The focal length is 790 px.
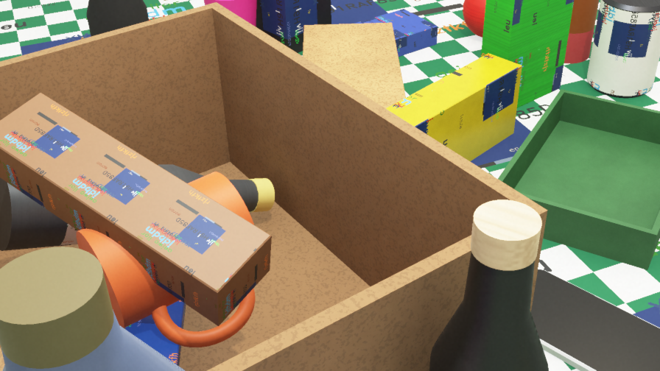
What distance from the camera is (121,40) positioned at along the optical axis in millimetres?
683

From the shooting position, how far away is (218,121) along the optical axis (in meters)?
0.783

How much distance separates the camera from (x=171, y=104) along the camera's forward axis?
29.23 inches

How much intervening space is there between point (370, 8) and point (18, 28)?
49.7 cm

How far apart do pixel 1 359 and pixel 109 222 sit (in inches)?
4.35

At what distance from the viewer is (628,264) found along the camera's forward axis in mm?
674

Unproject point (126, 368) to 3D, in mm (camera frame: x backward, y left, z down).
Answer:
(-221, 57, 51)

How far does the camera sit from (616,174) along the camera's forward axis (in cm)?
77.8

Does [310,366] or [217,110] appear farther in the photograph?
[217,110]

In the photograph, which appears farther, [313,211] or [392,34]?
[392,34]

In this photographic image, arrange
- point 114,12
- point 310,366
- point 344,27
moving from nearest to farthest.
1. point 310,366
2. point 114,12
3. point 344,27

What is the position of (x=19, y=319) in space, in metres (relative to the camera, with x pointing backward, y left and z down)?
(-0.197, 0.077, 0.033)

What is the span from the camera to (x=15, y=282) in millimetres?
208

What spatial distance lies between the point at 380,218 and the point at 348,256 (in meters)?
0.078

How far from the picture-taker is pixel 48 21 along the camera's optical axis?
3.713 ft

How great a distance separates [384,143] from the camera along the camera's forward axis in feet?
1.839

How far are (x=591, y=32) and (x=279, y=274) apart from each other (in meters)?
0.538

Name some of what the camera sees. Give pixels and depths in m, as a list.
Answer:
- box (133, 207): 0.470 m
- tray (594, 176): 0.777 m
